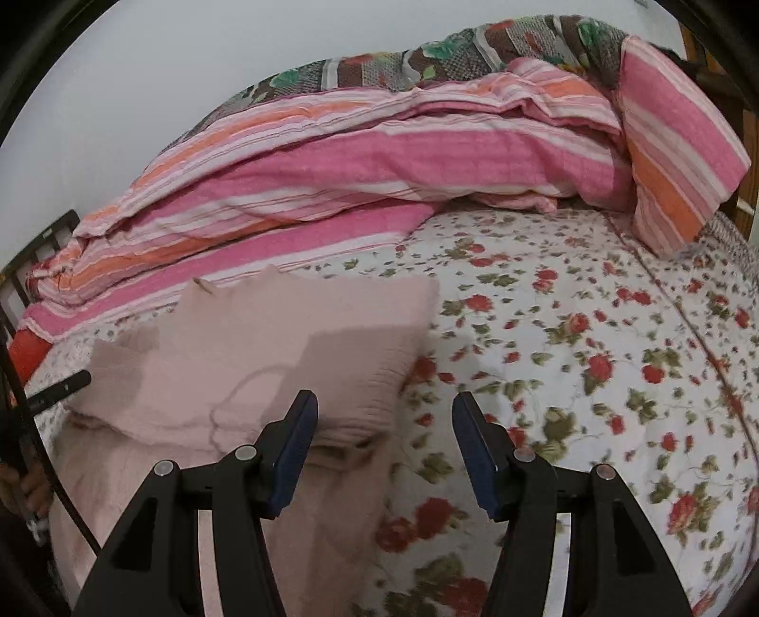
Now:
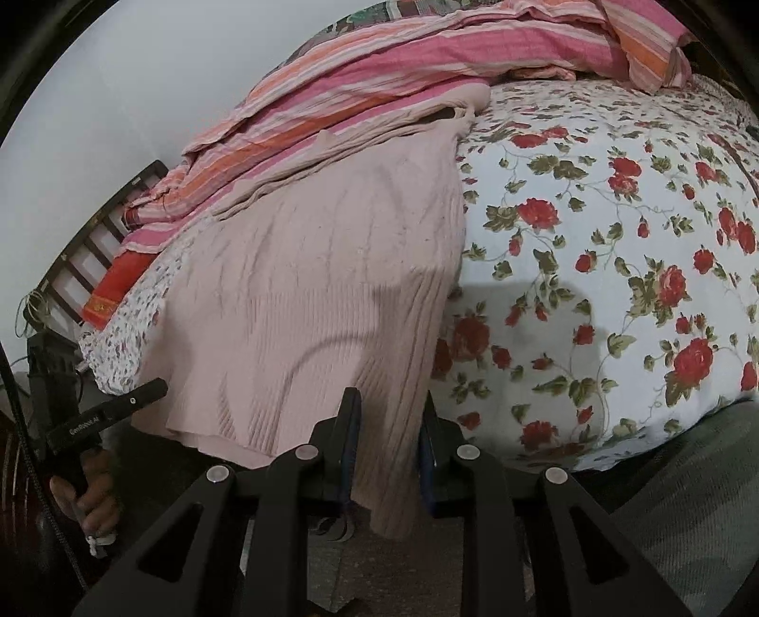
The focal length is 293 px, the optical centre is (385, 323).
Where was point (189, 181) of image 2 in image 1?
[78, 272]
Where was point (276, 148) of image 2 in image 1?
[158, 262]
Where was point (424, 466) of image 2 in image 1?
on the gripper
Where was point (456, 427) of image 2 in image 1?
on the gripper
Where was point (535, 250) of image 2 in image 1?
out of view
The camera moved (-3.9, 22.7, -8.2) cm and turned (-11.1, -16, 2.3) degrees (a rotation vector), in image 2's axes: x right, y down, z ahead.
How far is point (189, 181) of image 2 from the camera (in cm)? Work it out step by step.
In image 1: (78, 272)
Lens distortion: too large to triangulate
Depth ≈ 65.1 cm
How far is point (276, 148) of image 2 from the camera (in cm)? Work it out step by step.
In image 1: (158, 262)
Lens distortion: too large to triangulate
Depth ≈ 55.9 cm
